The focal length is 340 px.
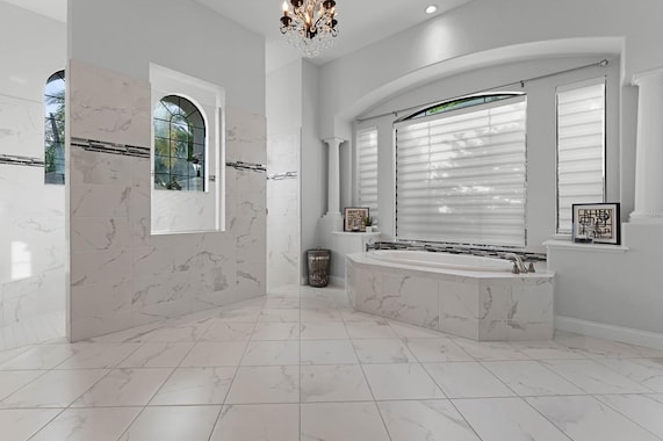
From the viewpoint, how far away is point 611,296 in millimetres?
2850

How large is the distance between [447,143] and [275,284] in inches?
120

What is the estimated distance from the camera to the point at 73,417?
1612mm

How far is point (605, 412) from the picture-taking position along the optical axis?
1.77m

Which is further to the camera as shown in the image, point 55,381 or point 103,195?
point 103,195

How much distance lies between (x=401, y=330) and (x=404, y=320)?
20 centimetres

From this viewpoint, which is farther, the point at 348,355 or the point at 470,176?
the point at 470,176

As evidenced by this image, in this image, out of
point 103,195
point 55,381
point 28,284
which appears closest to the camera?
point 55,381

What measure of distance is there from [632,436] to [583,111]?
2777 millimetres

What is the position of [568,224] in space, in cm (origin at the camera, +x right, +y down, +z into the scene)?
(227, 4, 336)

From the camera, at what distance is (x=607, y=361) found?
2.41 m

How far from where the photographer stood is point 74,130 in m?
2.58

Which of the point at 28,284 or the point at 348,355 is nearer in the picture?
the point at 348,355

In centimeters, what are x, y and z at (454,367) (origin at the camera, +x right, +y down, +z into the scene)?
(80, 96, 226)

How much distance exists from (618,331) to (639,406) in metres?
1.22

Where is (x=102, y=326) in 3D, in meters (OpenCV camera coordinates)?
(-1.92, 0.89, 2.74)

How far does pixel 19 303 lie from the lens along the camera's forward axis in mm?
3165

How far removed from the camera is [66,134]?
2550 mm

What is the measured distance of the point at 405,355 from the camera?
242 cm

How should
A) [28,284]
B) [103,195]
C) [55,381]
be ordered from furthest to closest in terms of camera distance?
[28,284]
[103,195]
[55,381]

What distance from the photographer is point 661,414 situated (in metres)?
1.76

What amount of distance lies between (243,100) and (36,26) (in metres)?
2.21

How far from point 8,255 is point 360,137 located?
4.37 meters
